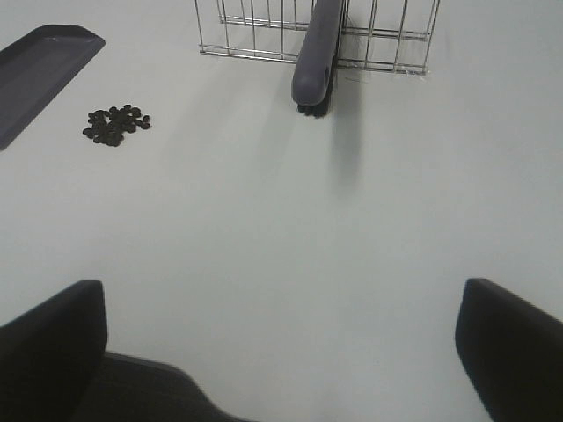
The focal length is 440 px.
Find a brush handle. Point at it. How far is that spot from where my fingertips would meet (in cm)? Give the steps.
Where the fingertips would meet: at (282, 310), depth ≈ 12.0 cm
Brush handle: at (311, 76), depth ≈ 34.1 cm
Ahead = object depth − fingertip depth = 34.1 − 12.0 = 22.1 cm
Right of the fingertips ≈ 2.3 cm
Down from the fingertips ≈ -12.4 cm
Distance = √(ahead² + right² + down²) = √(22.1² + 2.3² + (-12.4)²) = 25.4 cm
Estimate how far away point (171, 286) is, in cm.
37.7
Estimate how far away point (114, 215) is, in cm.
42.6
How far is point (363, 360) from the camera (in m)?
0.34
